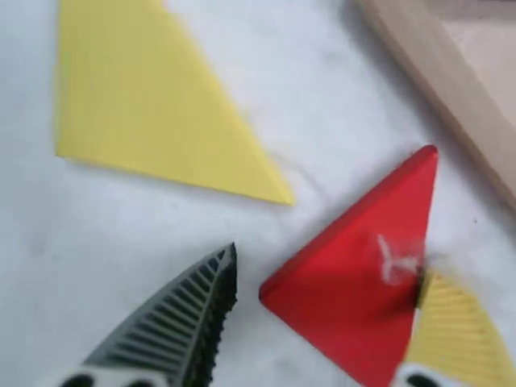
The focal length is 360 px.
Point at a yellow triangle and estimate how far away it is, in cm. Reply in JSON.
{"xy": [143, 108], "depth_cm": 9.9}
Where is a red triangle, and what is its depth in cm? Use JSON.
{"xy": [347, 300], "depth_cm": 11.6}
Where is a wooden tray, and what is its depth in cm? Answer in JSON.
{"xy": [454, 44], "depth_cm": 9.7}
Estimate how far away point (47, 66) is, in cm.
10.2
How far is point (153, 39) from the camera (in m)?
0.093
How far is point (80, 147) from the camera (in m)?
0.103
